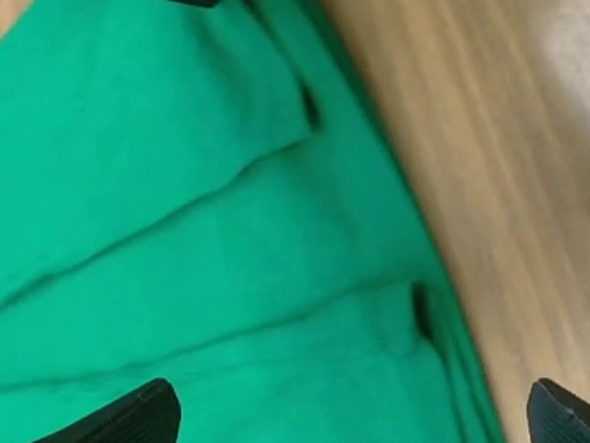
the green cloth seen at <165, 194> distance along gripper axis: 12 cm
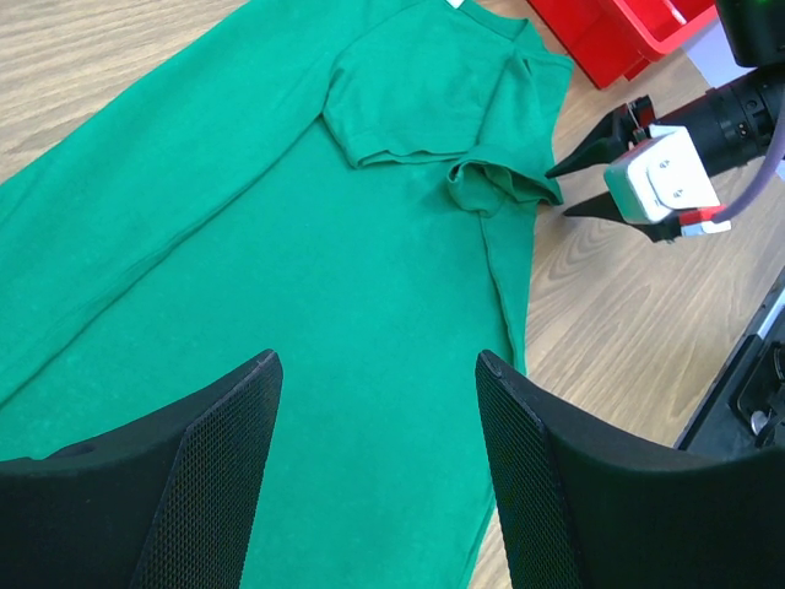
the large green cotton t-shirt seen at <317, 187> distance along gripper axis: 22 cm
